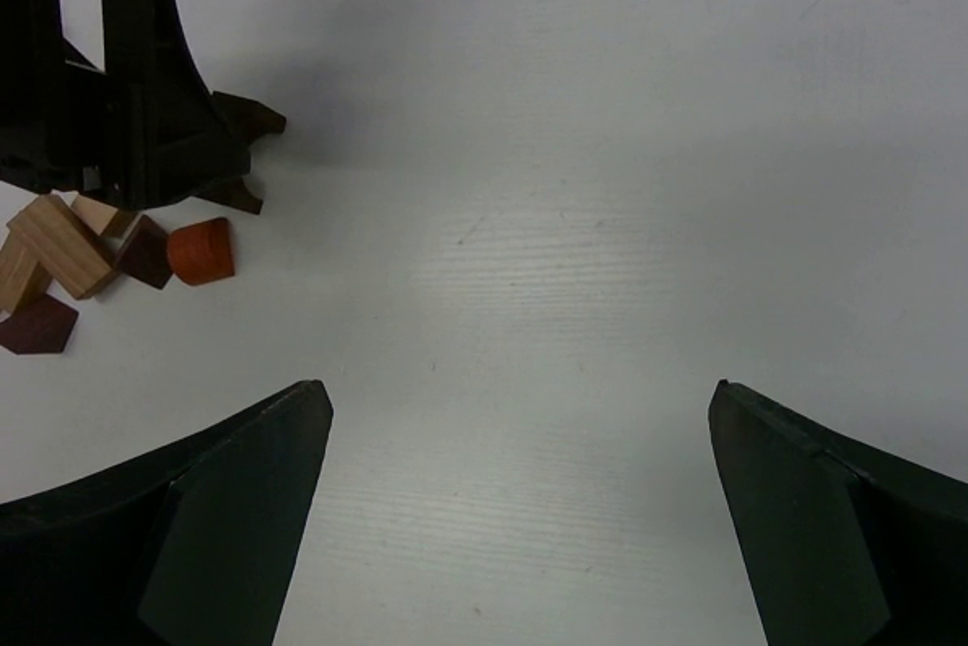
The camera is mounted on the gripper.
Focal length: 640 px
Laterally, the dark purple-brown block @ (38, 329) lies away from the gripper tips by 29.2 centimeters left.
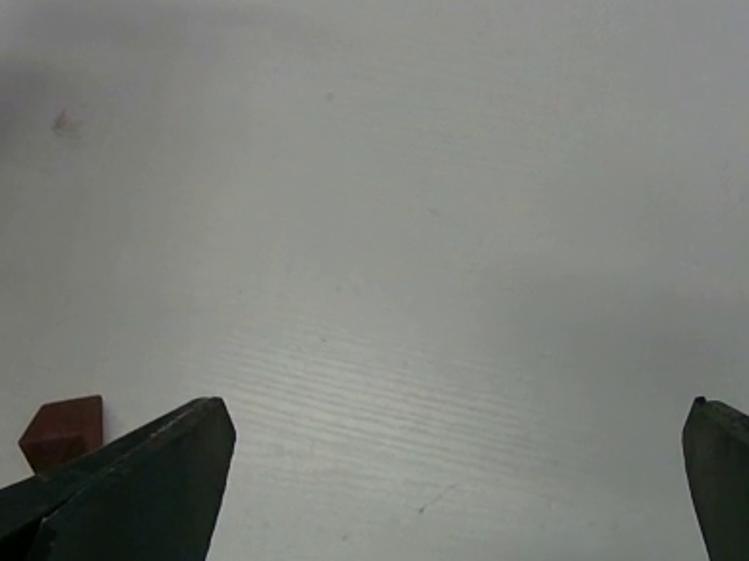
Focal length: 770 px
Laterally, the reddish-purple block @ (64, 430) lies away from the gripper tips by 17.3 centimeters left.
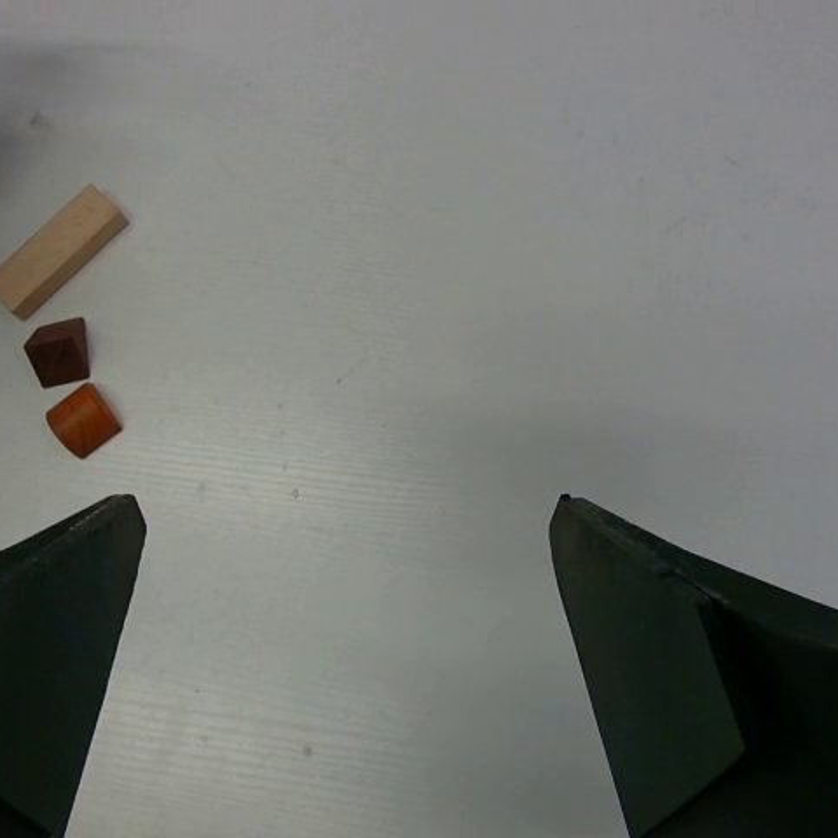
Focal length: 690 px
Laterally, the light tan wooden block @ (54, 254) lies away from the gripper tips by 17.3 centimeters left.
